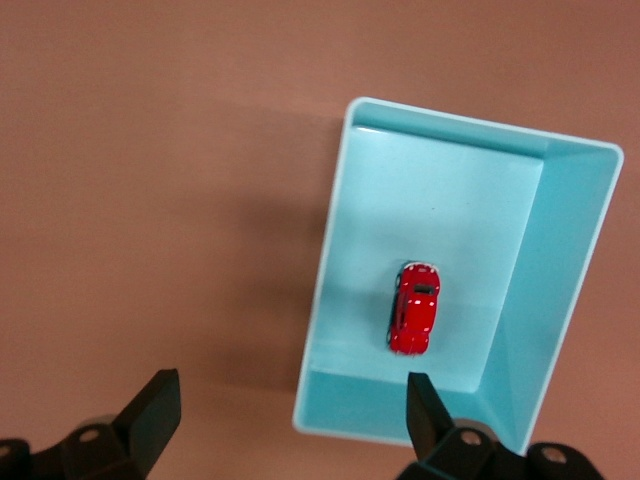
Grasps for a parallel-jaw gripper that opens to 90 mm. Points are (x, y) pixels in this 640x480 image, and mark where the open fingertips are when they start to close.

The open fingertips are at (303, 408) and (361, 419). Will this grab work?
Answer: No

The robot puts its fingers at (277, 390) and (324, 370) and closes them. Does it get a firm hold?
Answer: Yes

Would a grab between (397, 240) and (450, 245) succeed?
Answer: No

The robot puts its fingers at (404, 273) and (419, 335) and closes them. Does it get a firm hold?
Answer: No

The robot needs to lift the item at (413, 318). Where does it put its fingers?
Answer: [[378, 303], [445, 307]]

